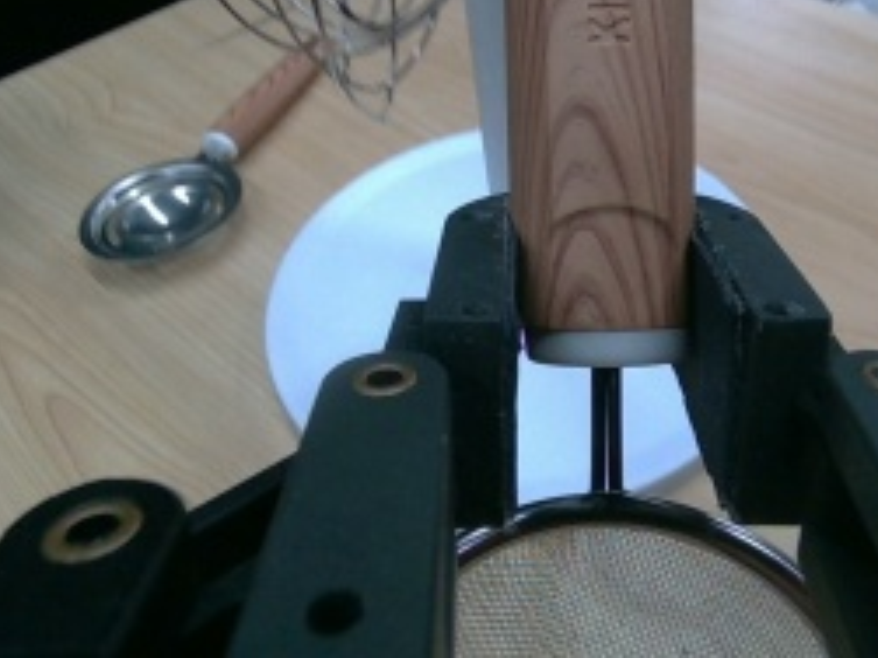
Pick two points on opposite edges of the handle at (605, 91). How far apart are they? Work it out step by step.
Real size ≈ 2.4 cm
Opposite edges: (510, 93), (692, 91)
Size in pixels = √((692 - 510)² + (93 - 91)²) = 182 px
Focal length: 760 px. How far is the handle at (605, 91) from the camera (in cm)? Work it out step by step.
Distance from the camera = focal length · real size / size in pixels = 760 · 2.4 / 182 = 10.0 cm
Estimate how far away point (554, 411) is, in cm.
26.7
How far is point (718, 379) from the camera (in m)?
0.082
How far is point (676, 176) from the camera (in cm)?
9.7
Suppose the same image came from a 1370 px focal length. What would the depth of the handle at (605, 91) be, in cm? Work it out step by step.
Distance from the camera = focal length · real size / size in pixels = 1370 · 2.4 / 182 = 18.1 cm
